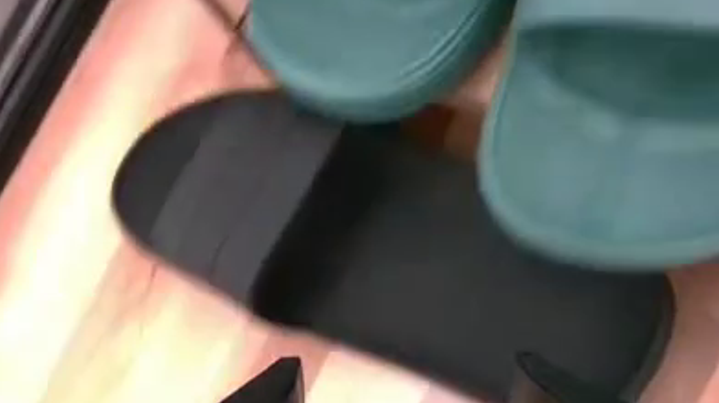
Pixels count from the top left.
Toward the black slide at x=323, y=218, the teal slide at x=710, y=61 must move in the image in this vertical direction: down.
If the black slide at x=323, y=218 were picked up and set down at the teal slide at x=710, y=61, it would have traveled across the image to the right.
